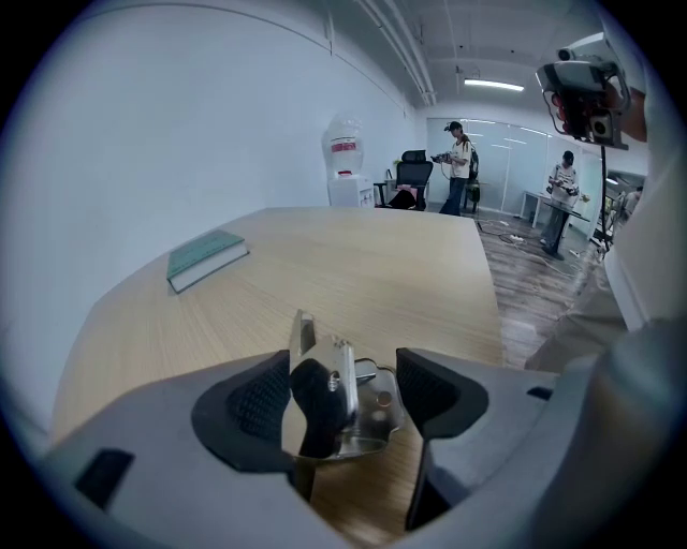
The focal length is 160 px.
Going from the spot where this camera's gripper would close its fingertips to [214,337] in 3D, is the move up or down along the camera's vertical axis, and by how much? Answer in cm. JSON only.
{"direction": "down", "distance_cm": 2.1}

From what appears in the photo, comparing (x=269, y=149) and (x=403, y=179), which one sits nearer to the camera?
(x=269, y=149)

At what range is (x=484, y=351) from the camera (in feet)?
0.35

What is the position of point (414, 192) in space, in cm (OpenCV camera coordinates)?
(83.6, -95.8, 175.3)

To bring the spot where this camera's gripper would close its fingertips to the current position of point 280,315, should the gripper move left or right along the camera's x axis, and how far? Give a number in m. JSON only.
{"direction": "left", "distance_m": 0.080}

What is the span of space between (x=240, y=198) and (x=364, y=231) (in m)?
0.80

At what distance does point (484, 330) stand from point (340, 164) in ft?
4.73

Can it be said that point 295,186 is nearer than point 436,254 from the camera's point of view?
No

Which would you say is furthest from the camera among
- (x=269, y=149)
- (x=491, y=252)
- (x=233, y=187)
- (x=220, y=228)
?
(x=491, y=252)

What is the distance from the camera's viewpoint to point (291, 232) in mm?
420

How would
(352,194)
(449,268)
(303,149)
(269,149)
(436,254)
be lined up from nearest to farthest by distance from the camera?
(449,268) < (436,254) < (269,149) < (303,149) < (352,194)

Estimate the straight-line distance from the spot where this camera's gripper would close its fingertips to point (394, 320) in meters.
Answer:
0.06

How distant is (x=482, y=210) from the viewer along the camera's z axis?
3.28 metres

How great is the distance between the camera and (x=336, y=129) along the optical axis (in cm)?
103.4

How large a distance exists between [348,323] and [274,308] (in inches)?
3.61

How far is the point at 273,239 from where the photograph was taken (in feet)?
1.26

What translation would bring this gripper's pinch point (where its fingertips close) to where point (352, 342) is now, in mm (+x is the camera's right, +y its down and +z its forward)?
(-2, 9, 26)

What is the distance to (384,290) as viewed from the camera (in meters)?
0.19

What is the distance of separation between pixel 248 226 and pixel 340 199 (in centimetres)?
96.0

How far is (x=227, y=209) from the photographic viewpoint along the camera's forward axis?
2.346 ft

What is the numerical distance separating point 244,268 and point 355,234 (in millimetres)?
240

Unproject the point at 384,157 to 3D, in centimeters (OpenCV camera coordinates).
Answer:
(60.6, -177.2, 215.6)

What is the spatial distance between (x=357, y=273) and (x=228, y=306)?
18.5 centimetres

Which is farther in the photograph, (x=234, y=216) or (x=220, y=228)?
(x=234, y=216)

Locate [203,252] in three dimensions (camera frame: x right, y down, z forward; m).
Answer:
(-0.298, -0.040, 0.275)

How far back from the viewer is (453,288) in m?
0.18

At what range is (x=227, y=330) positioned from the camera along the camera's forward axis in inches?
6.06
